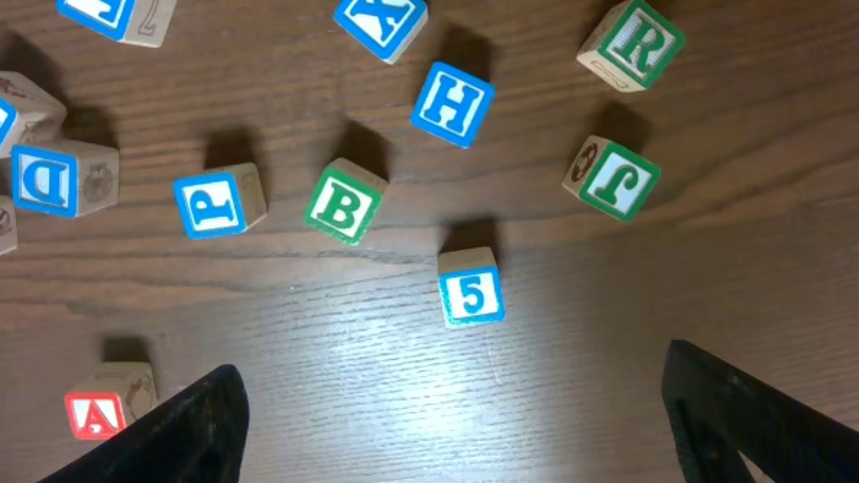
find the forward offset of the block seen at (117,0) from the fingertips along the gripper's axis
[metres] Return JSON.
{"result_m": 0.145}
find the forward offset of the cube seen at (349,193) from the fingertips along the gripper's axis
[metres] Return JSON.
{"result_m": 0.134}
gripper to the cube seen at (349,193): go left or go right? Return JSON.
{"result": "left"}
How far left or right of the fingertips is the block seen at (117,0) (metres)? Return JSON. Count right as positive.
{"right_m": -0.138}
